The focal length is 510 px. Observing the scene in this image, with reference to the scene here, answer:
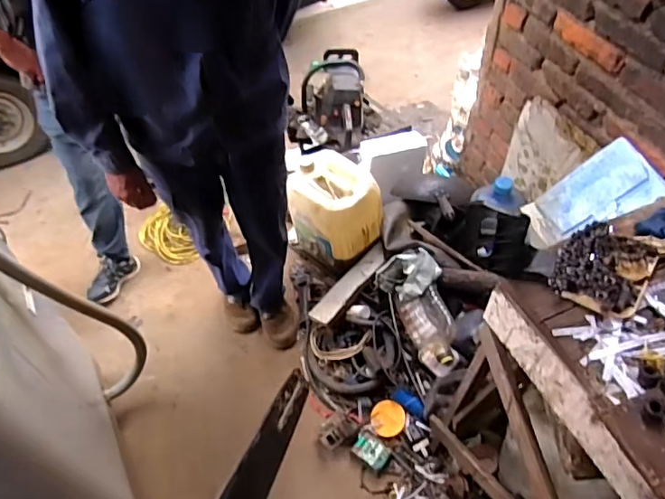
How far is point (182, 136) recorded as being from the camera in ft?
3.32

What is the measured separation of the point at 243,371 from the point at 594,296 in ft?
3.77

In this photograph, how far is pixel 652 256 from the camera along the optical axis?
795 mm

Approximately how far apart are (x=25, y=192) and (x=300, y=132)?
1414mm

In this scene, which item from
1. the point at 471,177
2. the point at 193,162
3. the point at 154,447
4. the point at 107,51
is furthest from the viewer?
the point at 471,177

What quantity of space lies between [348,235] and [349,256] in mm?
86

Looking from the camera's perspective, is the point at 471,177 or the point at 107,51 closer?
the point at 107,51

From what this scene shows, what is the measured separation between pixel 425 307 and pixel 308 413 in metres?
0.46

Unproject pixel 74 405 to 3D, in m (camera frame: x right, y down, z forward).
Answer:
(-0.608, 0.367, 1.206)

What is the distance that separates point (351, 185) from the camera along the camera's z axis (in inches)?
62.52

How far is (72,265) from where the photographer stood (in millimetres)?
2053

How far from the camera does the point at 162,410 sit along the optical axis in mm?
1526

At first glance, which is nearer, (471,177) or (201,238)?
(201,238)

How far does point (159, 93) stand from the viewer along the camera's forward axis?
3.088ft

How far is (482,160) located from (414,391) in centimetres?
88.5

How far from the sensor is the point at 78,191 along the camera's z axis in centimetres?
174.2

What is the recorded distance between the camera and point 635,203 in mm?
1222

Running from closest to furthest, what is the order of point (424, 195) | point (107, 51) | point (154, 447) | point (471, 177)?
1. point (107, 51)
2. point (154, 447)
3. point (424, 195)
4. point (471, 177)

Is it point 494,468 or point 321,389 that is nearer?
point 494,468

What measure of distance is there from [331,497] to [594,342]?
890mm

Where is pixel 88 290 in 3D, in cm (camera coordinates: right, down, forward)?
(-90.8, 15.3, 190.2)

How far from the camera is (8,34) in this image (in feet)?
4.89

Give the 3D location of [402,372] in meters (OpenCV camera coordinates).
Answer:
(0.208, 0.366, 1.522)
